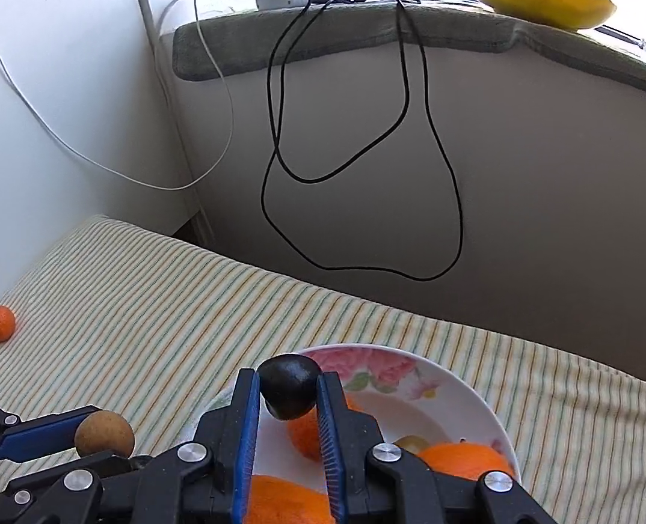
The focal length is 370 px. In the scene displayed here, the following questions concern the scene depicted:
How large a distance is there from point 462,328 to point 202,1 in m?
0.553

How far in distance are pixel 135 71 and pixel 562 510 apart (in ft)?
2.090

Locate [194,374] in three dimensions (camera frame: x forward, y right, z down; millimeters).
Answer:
(237, -88, 77)

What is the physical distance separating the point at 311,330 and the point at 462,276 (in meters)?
0.274

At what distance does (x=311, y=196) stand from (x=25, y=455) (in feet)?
1.407

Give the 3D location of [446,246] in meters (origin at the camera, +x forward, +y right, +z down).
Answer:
(0.442, 0.153, -0.020)

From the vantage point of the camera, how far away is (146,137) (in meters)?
0.478

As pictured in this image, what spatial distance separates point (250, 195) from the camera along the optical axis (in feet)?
1.746

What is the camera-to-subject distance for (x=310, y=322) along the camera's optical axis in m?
0.265

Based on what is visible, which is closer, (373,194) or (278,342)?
(278,342)

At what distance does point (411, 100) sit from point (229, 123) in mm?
244

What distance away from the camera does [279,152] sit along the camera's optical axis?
0.455 m

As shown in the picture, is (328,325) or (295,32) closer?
(328,325)

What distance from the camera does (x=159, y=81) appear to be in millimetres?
465

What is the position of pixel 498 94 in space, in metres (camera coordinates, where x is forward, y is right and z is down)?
(0.299, 0.170, -0.160)

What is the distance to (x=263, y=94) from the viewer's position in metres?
0.410

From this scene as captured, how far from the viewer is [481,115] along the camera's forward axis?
321mm

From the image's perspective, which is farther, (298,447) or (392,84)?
(392,84)

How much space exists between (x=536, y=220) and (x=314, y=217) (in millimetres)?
288

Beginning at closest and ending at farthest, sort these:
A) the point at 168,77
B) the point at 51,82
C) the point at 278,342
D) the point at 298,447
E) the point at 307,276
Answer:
1. the point at 298,447
2. the point at 278,342
3. the point at 51,82
4. the point at 168,77
5. the point at 307,276

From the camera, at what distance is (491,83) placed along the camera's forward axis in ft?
0.969

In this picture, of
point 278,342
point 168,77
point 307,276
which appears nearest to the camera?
point 278,342

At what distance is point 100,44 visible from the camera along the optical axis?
356 millimetres
